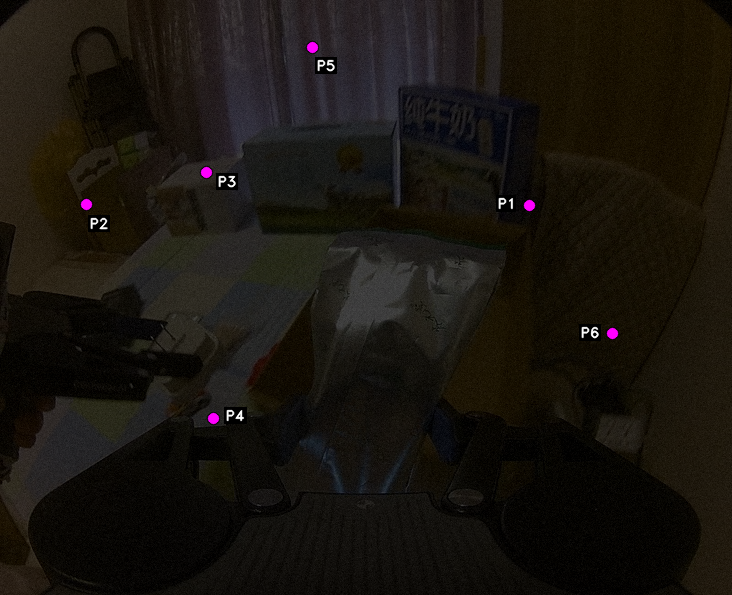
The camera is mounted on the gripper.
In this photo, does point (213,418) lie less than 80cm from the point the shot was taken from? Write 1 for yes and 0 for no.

1

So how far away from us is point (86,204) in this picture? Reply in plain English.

Looks like 105.0cm.

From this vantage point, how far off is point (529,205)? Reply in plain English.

About 56.0cm.

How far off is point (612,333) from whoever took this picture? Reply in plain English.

64.3cm, roughly.

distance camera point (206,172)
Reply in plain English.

Maybe 63.9cm.

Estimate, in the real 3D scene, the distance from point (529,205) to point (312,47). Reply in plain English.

About 122.5cm.

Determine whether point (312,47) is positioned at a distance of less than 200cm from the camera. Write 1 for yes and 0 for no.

1

